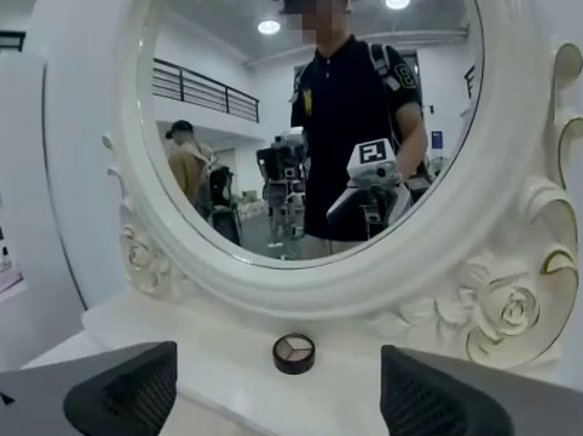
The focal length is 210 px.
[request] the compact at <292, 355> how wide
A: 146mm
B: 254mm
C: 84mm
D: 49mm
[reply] D
